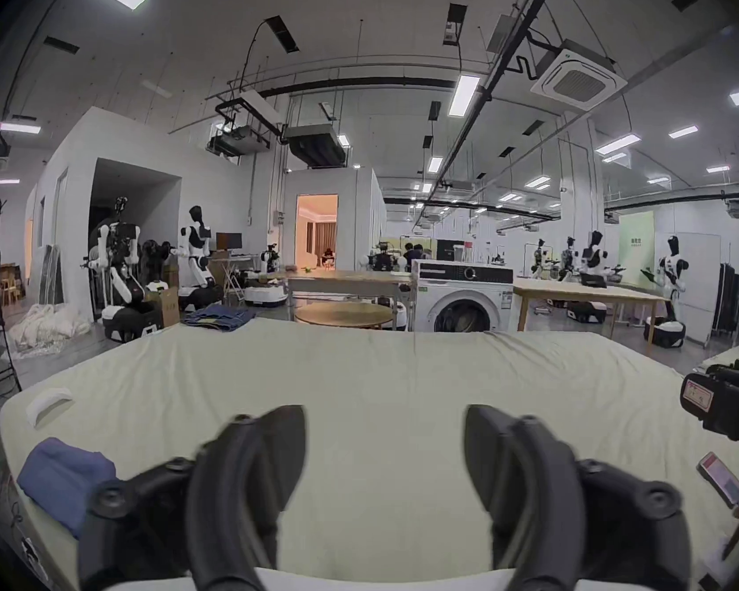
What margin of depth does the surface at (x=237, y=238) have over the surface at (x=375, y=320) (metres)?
3.41
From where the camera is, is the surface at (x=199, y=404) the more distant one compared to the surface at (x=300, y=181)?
no
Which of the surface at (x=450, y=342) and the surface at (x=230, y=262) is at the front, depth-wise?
surface at (x=450, y=342)
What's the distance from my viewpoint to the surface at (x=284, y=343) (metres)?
0.80
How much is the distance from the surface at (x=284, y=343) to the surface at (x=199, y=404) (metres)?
0.40
